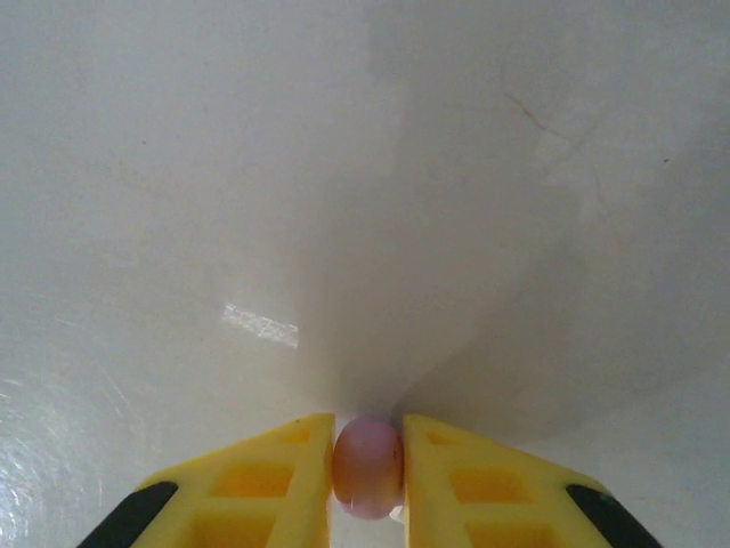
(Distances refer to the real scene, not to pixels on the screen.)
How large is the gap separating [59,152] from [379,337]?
0.070 m

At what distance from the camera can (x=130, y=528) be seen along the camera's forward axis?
0.174 ft

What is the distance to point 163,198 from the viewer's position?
0.083 meters

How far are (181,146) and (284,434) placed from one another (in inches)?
2.12

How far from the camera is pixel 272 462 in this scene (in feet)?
0.230

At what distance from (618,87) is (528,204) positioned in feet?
0.067

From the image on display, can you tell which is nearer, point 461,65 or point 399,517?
point 461,65

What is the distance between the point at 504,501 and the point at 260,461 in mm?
38

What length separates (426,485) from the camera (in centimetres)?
6.3

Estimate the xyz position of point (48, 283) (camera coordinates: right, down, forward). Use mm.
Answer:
(-68, 3, 97)

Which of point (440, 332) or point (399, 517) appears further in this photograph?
point (399, 517)

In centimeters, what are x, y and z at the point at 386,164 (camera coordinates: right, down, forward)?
(0.4, -1.8, 7.4)

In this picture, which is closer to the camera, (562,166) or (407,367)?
(562,166)

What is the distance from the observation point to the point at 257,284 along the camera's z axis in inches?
3.45

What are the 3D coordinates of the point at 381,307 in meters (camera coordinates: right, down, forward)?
(0.004, 0.007, 0.085)

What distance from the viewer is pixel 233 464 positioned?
70mm

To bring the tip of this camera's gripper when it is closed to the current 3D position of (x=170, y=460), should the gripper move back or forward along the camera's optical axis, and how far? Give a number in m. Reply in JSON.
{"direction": "forward", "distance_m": 0.021}

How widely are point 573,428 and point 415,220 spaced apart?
0.054 meters

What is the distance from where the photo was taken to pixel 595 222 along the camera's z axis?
0.235ft

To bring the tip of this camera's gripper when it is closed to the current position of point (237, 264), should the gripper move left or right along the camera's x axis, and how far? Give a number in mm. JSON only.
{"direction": "left", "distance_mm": 26}

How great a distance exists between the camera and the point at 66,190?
86 mm

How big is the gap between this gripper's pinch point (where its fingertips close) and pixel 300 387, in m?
0.018

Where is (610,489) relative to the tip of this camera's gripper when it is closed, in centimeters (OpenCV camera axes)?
(5.1, 1.2, 0.0)

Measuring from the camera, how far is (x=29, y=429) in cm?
12.0

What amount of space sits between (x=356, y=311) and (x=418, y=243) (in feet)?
0.060
